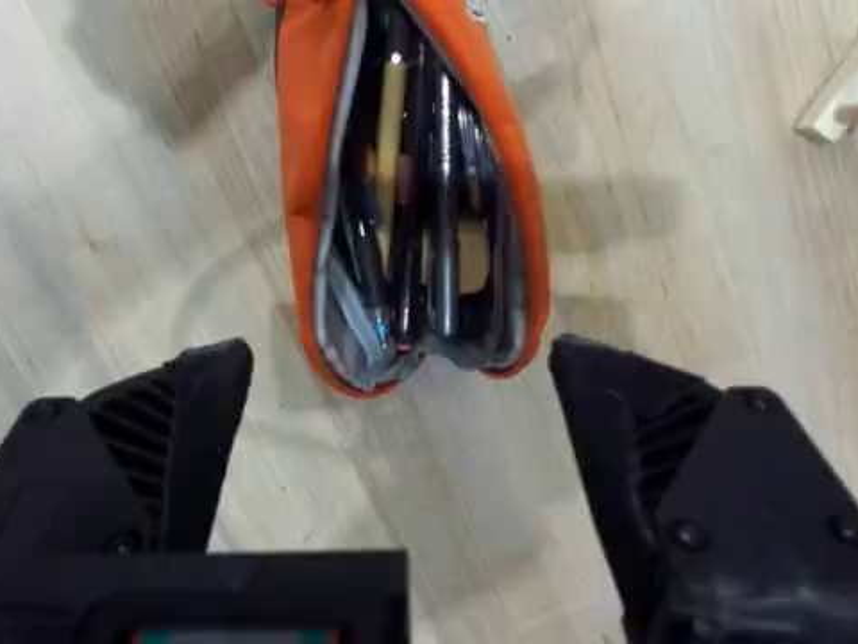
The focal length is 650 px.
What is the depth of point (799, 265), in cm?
34.3
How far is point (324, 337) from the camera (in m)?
0.259
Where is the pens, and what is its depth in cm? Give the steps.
Pixel: (422, 161)
Endpoints: (404, 349), (416, 38)
Span in the image = √((416 − 404)² + (349 − 38)²) = 311 px
Physical span ≈ 13.7 cm
Depth = focal length × physical span ÷ span in the image = 650 × 13.7 ÷ 311 = 28.6 cm
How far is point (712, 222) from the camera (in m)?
0.338
